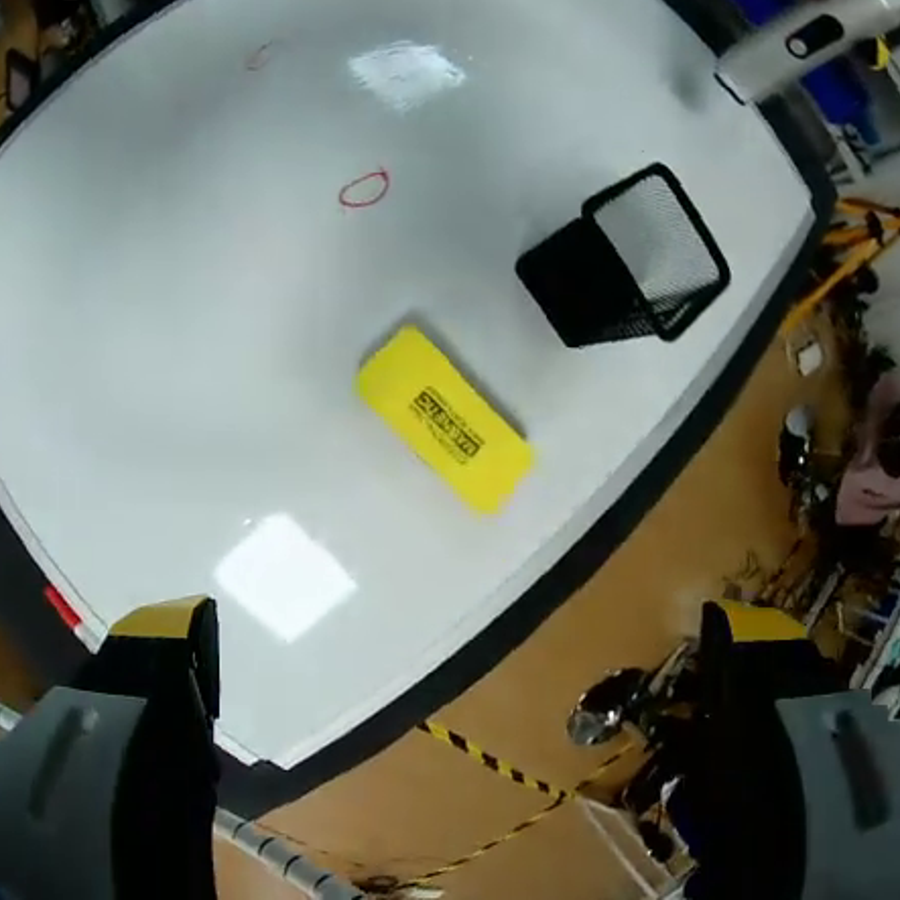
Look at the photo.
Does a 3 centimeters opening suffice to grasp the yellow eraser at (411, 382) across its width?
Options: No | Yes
No

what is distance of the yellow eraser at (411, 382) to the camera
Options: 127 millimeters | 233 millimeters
233 millimeters

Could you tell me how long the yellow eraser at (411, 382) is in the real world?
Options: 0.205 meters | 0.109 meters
0.109 meters

